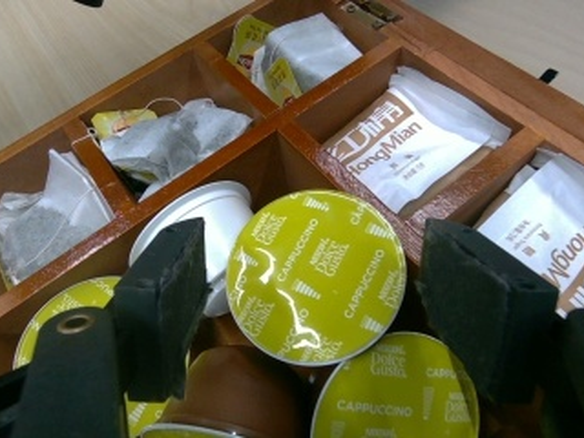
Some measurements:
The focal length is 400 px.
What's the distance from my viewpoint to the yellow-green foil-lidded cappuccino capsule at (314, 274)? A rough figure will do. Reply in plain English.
The depth of the yellow-green foil-lidded cappuccino capsule at (314, 274) is 12 centimeters.
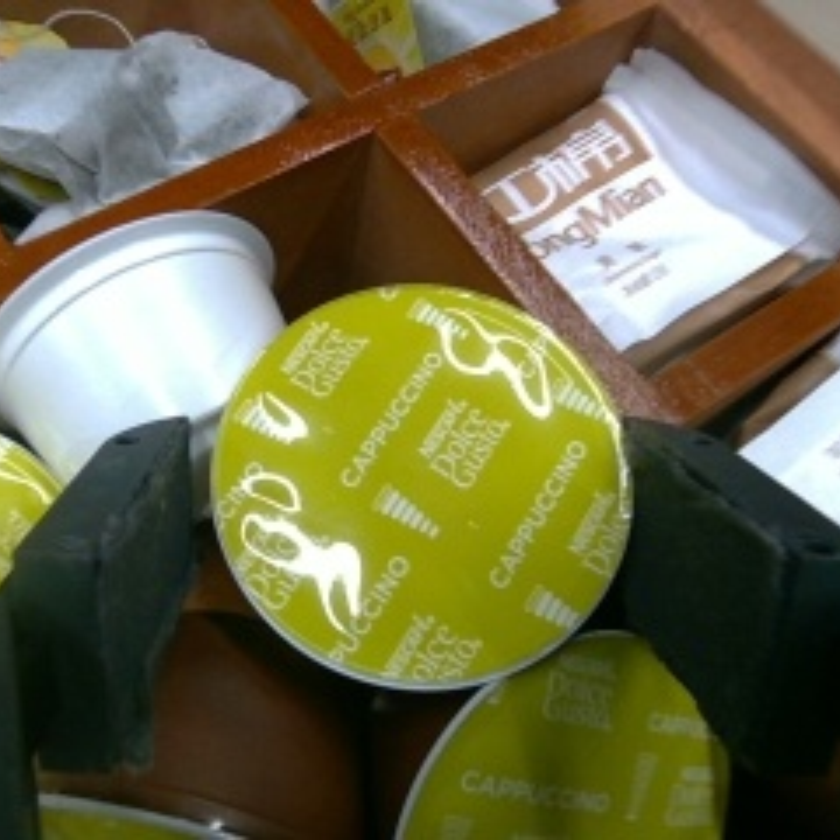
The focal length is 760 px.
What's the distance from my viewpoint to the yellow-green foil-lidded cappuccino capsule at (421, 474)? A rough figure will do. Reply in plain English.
The depth of the yellow-green foil-lidded cappuccino capsule at (421, 474) is 10 centimeters.
